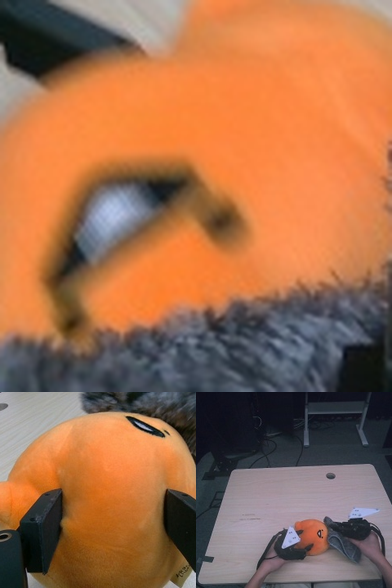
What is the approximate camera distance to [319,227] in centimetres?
11.9

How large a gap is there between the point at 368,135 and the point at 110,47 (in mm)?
80

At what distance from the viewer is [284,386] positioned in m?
0.09

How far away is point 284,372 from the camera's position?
3.77 inches

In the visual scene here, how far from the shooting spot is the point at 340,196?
119 mm

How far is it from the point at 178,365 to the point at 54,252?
5.0 centimetres

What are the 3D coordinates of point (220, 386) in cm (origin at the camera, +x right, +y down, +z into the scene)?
(0.3, 2.3, 9.6)

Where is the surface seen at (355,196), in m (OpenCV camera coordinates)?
(0.025, 0.000, 0.119)

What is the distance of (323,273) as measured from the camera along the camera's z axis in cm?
11.9

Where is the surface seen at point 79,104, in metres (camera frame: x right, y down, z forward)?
(-0.021, -0.018, 0.163)

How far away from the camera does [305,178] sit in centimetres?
12.3

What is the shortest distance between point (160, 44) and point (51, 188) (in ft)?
0.65

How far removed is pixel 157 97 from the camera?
6.28 inches

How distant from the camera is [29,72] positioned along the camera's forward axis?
205 millimetres

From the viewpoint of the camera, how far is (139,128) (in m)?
0.15
